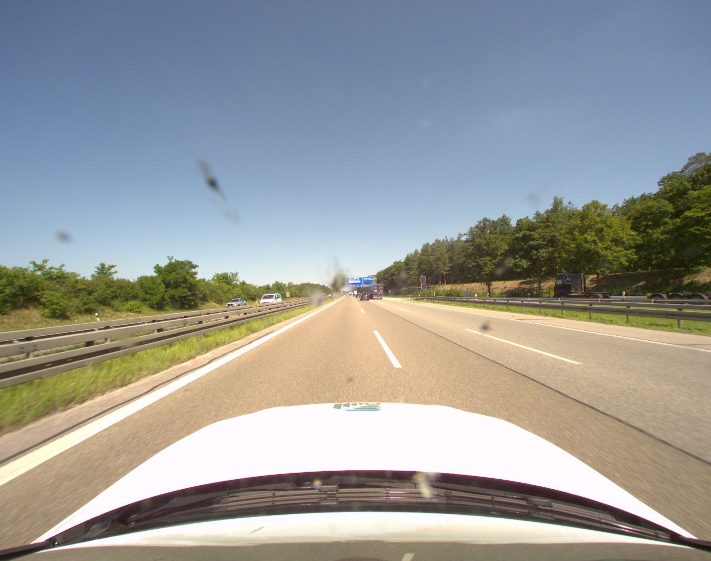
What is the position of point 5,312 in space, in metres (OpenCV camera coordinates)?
(-32.48, 2.98, 26.98)

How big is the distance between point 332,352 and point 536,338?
6440 mm

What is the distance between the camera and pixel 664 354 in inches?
261

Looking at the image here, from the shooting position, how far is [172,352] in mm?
6735

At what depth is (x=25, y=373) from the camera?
401 cm

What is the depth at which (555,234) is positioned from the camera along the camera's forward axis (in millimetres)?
46074

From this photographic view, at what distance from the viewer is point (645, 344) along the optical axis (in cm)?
801

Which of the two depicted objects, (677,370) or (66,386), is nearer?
(66,386)

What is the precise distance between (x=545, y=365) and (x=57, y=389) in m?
8.19

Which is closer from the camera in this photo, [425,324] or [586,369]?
[586,369]

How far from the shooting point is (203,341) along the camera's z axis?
8.27 meters

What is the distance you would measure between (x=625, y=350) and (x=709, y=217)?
118 feet

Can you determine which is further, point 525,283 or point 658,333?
point 525,283

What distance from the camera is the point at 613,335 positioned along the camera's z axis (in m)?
9.60

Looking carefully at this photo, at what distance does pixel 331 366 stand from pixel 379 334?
16.4ft

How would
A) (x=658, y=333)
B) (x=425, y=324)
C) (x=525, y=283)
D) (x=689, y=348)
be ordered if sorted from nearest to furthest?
1. (x=689, y=348)
2. (x=658, y=333)
3. (x=425, y=324)
4. (x=525, y=283)

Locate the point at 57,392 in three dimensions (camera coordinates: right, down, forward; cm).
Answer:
(-420, 157, 406)

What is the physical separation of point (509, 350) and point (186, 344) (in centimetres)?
821

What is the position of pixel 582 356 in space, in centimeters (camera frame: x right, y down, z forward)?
(506, 169, 657)

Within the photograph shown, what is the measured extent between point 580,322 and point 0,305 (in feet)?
147

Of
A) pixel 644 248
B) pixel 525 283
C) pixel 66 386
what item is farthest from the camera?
pixel 525 283

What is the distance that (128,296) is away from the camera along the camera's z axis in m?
42.7

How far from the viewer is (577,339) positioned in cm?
896
